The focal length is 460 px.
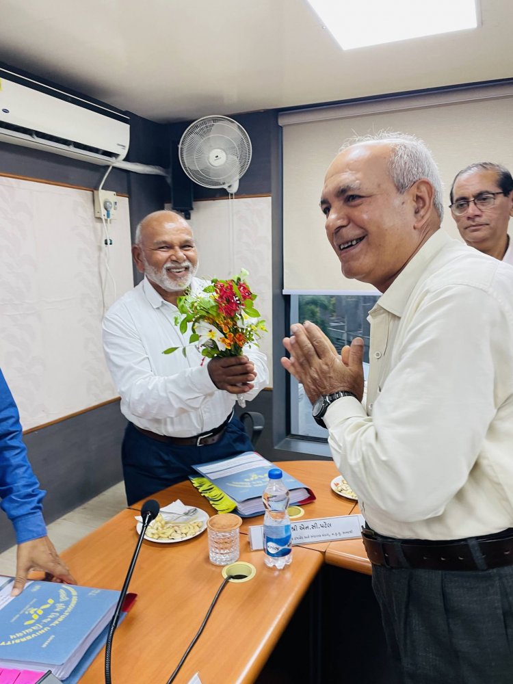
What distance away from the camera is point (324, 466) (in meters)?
2.04

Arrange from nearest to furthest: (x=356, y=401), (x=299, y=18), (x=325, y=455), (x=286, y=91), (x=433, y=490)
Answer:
(x=433, y=490) < (x=356, y=401) < (x=299, y=18) < (x=286, y=91) < (x=325, y=455)

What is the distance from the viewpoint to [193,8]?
2059 millimetres

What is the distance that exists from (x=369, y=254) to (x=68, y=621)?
42.0 inches

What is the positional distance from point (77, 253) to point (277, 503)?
2544 millimetres

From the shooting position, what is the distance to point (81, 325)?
3289 millimetres

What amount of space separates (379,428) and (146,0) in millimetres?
2081

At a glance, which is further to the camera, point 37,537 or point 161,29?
point 161,29

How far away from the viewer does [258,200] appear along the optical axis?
362 cm

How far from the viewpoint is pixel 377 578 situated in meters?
1.14

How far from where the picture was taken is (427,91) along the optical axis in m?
3.12

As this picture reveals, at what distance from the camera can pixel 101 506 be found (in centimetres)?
333

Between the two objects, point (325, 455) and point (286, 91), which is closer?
point (286, 91)

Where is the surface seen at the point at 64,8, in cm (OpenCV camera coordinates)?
(-85, -147, 204)

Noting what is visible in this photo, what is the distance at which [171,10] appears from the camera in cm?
207

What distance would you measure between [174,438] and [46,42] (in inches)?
82.7

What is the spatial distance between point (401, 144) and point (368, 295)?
2.56 m

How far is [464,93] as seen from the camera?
120 inches

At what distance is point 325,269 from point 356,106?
1177mm

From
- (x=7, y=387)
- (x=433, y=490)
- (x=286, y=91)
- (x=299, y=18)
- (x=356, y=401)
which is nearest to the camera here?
(x=433, y=490)

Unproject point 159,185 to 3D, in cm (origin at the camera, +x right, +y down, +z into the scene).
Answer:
(-83, -134, 396)

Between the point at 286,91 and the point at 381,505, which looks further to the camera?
the point at 286,91

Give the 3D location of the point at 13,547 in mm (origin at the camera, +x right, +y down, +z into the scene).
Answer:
(-1469, 1241, 2795)
